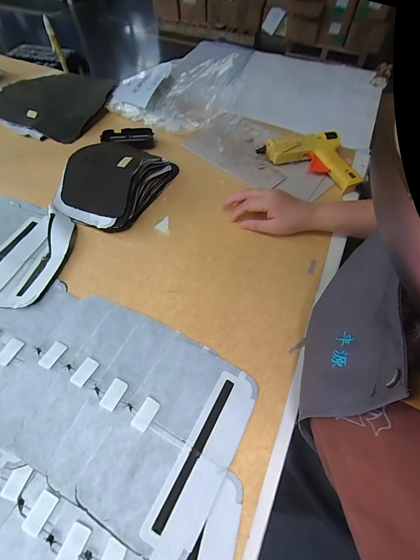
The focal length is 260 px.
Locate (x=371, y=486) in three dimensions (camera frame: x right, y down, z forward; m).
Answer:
(0.106, 0.135, 0.171)

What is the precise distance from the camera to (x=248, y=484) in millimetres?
276

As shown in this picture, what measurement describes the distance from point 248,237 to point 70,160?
12.99 inches

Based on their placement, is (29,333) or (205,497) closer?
(205,497)

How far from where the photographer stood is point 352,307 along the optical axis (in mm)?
274

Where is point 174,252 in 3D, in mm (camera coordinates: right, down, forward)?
(-60, -47, 444)

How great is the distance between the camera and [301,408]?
10.51 inches

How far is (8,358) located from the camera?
1.086ft

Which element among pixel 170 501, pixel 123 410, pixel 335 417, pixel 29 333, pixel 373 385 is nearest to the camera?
pixel 373 385

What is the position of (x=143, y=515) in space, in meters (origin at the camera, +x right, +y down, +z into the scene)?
(-0.065, 0.231, 0.257)

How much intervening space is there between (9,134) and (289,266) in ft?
2.201

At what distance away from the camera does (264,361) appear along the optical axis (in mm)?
348

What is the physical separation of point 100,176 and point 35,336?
0.272 m

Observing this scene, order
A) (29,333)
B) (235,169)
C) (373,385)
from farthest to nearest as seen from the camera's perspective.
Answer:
(235,169), (29,333), (373,385)

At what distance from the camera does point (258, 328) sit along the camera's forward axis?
1.226 ft

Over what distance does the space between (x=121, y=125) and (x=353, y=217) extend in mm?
582

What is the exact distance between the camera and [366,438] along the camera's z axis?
0.614 feet

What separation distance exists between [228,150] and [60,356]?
0.526 metres

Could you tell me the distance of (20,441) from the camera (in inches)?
11.33

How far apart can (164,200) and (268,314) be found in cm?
29.4

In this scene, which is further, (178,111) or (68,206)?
(178,111)

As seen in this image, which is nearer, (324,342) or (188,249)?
(324,342)

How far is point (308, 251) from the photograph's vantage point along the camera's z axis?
17.73 inches
